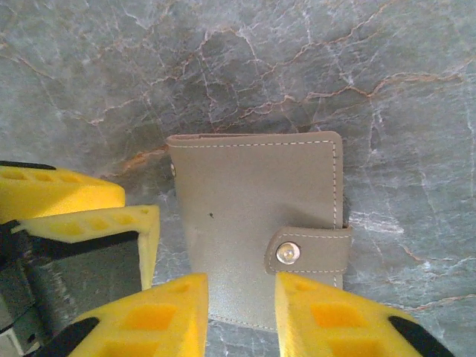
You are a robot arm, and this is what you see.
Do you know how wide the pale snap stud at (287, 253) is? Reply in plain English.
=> Best guess: 1.1 cm.
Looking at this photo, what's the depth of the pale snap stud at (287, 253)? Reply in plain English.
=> Approximately 12.3 cm.
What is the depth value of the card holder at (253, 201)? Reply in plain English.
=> Roughly 12.8 cm from the viewpoint.
